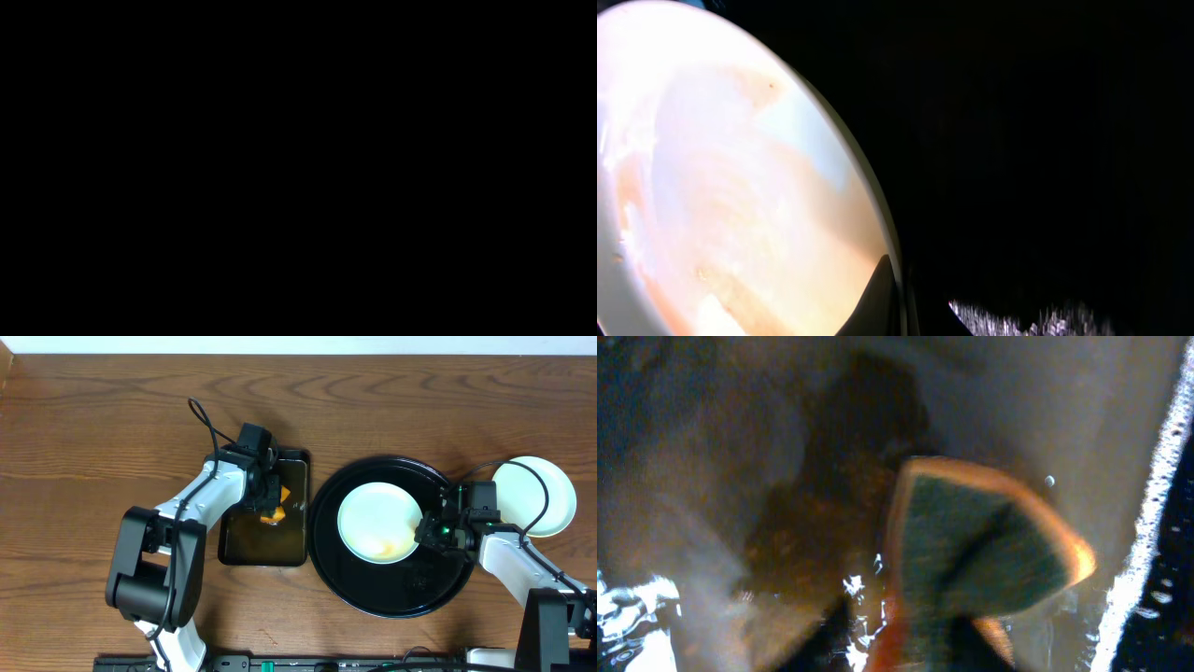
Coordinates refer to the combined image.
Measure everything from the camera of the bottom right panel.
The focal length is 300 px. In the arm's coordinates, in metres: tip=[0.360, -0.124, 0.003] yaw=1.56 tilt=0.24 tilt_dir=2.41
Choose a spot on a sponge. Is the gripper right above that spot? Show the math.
Sponge: pixel (989, 551)
Going straight down, the gripper lands at: (894, 612)
Offset right in the picture ≈ 0.026 m
Offset up in the picture ≈ 0.022 m
Picture right, in the arm's axes = (cos(yaw), sin(yaw)) = (cos(1.56), sin(1.56)) = (0.011, 1.000)
Picture up, in the arm's axes = (-sin(yaw), cos(yaw)) = (-1.000, 0.011)
Move = offset right * picture right + offset up * picture up = 0.026 * (0.011, 1.000) + 0.022 * (-1.000, 0.011) = (-0.022, 0.026) m
New position = tip + move = (0.360, -0.124) + (-0.022, 0.026) = (0.338, -0.098) m
Length of the move = sqrt((-0.022)^2 + 0.026^2) = 0.034 m
Lined up (within 0.02 m)? 0.034 >= 0.02, so no
